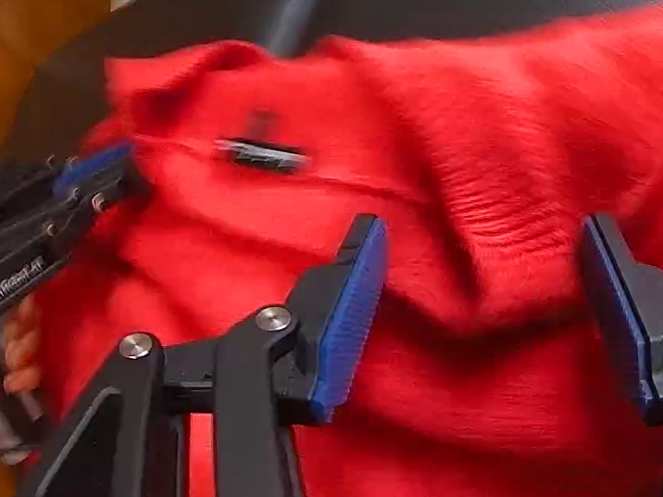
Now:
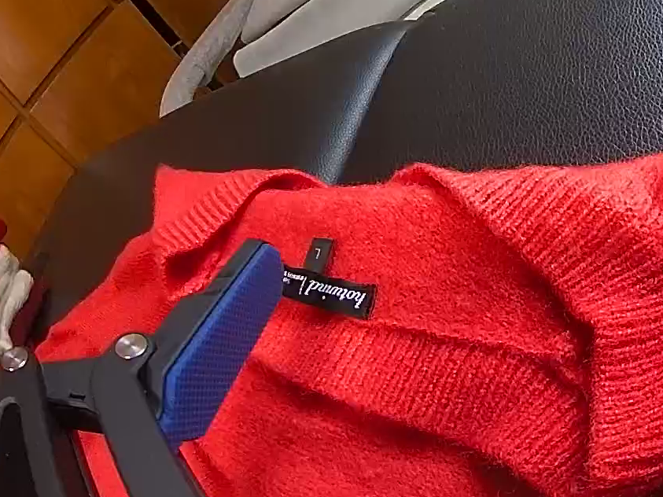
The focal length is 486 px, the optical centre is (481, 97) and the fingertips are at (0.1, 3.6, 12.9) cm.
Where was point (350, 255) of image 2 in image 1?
[285, 124]
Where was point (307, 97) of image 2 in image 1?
out of view
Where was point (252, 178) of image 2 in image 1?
[197, 50]
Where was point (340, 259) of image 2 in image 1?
[277, 128]
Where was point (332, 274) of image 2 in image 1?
[271, 140]
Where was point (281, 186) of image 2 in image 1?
[231, 66]
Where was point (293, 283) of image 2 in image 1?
[238, 149]
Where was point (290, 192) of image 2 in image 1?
[239, 72]
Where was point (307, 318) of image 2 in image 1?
[246, 178]
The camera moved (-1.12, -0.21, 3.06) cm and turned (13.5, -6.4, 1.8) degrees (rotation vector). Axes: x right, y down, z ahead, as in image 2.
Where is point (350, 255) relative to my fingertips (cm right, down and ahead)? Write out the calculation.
Same point in image 1: (285, 124)
Lens distortion: too large to triangulate
Estimated depth ≈ 14.6 cm
Right of the camera ≈ -4.2 cm
Down from the camera ≈ 5.0 cm
From the fingertips = (right, down, depth) − fingertips = (-4.2, 5.0, 14.6) − (0.1, 3.6, 12.9) = (-4.3, 1.4, 1.7) cm
Would closing now pinch that exact spot? maybe
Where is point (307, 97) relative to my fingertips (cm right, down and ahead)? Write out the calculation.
Same point in image 1: out of view, so can't triangulate
Estimated depth ≈ 31.2 cm
Right of the camera ≈ -11.7 cm
Down from the camera ≈ -0.1 cm
From the fingertips = (right, down, depth) − fingertips = (-11.7, -0.1, 31.2) − (0.1, 3.6, 12.9) = (-11.8, -3.7, 18.3) cm
Would closing now pinch that exact spot? no
